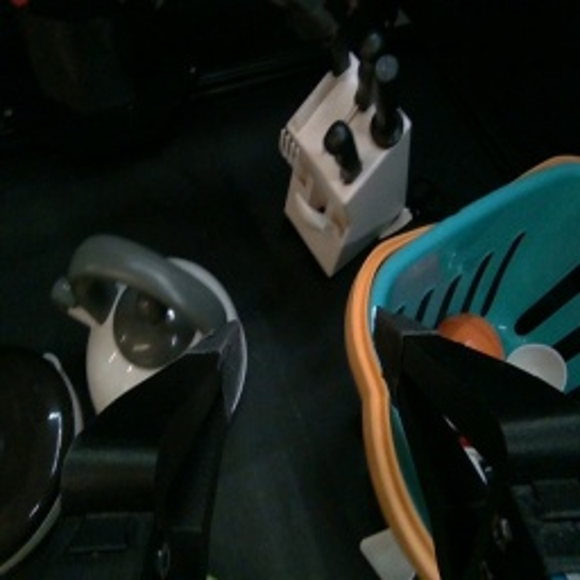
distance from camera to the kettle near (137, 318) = 23.3 cm
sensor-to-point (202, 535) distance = 9.9 cm
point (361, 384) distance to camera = 18.2 cm
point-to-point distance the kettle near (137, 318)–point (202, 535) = 15.9 cm
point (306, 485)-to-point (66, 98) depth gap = 8.3 cm
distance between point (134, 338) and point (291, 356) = 13.6 cm
